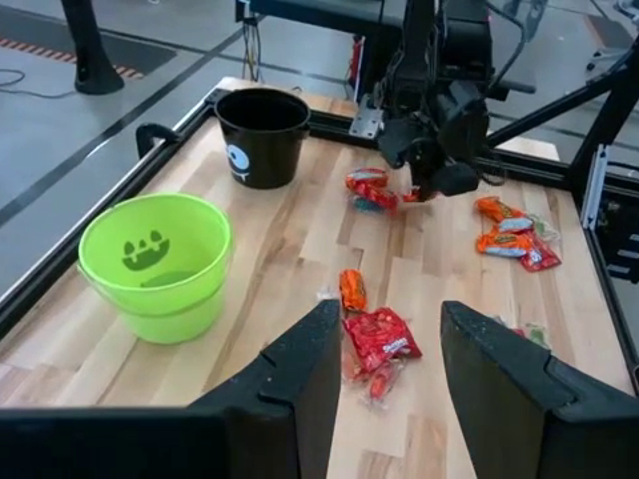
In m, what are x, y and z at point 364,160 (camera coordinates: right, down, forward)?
(0.085, -0.148, 0.808)

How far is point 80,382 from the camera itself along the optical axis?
1.521ft

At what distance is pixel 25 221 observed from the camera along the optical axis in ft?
5.937

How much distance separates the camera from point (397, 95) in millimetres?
738

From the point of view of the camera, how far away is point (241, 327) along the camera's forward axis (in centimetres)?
52.5

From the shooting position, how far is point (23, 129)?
227.8cm

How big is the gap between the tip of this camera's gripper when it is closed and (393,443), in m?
0.381

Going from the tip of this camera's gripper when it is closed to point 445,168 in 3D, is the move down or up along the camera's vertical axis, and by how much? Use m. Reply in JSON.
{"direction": "up", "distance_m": 0.115}

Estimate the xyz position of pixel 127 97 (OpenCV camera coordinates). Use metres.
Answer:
(-1.122, -0.832, 2.622)

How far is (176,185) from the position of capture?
710 millimetres

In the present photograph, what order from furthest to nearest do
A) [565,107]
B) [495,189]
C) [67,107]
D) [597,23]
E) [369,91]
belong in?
[597,23], [67,107], [369,91], [495,189], [565,107]

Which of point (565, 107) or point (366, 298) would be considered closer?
point (366, 298)

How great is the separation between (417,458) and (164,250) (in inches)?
14.91

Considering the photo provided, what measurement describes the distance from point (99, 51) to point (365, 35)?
2.099 metres

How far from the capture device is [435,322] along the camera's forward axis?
0.548 meters

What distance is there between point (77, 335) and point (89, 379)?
6.1 centimetres

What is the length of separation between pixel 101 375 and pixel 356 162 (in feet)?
1.740

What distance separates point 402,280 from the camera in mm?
597

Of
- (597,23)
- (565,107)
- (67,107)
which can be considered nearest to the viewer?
(565,107)

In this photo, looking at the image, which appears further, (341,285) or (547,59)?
(547,59)

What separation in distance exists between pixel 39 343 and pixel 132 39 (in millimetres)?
3332

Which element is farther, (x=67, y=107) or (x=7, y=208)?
(x=67, y=107)

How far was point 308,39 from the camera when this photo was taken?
3.566 m

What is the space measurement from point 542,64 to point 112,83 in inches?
135.65

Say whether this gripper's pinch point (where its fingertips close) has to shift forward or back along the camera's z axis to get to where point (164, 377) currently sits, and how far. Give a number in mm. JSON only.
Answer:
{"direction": "forward", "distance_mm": 365}

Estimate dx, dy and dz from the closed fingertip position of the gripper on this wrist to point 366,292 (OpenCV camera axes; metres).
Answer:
(0.046, 0.051, 0.469)

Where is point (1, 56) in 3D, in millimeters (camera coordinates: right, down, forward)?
(-1953, -1131, 2818)
